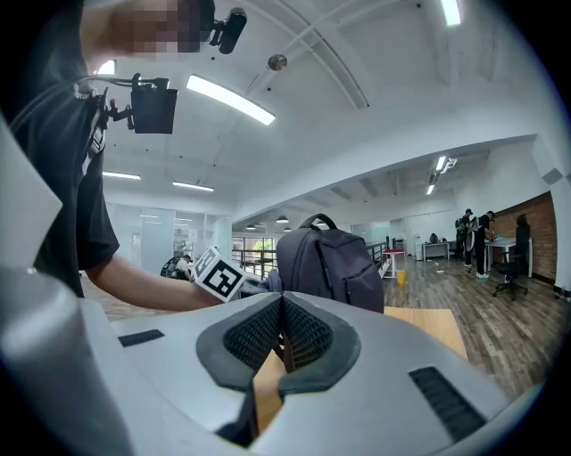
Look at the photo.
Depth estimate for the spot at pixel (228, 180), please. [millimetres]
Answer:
Depth: 4692 mm.
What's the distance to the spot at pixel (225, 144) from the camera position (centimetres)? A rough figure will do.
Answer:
It's roughly 301 cm from the lens.
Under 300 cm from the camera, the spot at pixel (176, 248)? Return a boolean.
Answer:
false
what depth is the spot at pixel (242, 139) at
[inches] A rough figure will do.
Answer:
About 114 in.
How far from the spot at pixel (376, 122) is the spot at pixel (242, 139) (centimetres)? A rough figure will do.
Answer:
Close to 286 cm.
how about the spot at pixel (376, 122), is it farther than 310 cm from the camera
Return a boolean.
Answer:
false
